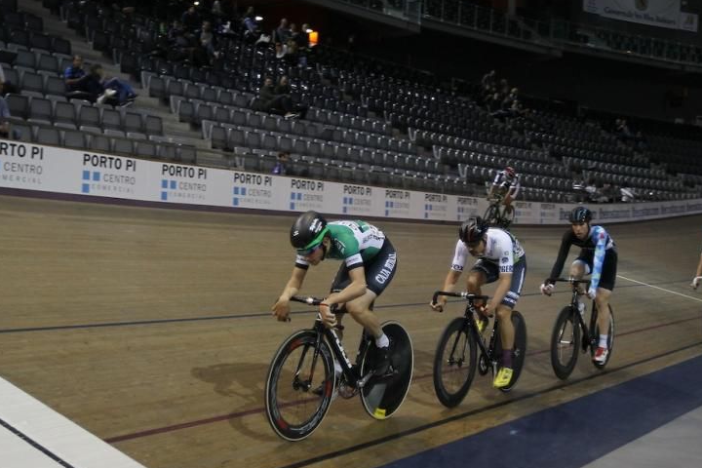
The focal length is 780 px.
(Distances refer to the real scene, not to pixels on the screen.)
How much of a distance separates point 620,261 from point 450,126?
25.2ft

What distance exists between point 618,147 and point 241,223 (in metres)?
21.6

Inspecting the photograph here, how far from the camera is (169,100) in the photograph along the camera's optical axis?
13.3 m

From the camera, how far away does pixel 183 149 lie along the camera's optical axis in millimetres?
11168

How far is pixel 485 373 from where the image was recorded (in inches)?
196

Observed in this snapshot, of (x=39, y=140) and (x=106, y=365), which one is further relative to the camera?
(x=39, y=140)

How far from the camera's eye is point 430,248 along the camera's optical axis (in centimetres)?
1211

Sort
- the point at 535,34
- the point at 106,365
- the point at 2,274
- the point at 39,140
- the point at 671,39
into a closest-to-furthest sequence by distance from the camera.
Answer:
the point at 106,365, the point at 2,274, the point at 39,140, the point at 535,34, the point at 671,39

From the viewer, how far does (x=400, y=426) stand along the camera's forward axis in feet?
13.7

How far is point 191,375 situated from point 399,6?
67.3ft

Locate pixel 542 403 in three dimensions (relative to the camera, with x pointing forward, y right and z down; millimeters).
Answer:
(5063, 1244, 1100)

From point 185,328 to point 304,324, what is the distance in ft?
3.60

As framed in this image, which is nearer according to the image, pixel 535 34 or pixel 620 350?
pixel 620 350

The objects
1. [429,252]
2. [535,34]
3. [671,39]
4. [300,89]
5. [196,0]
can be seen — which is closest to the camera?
[429,252]

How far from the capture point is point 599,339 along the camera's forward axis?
6.19m

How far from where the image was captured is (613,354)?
7.12 m

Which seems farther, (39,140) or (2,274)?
(39,140)

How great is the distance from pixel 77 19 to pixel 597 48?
21600 mm

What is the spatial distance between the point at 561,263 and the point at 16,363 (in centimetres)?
366

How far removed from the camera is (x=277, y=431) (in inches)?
140

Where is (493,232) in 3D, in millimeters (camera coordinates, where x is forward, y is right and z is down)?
(4942, 897, -7)

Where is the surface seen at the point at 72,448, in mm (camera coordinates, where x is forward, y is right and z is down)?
(3102, -1132, 869)

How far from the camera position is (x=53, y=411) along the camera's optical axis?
134 inches
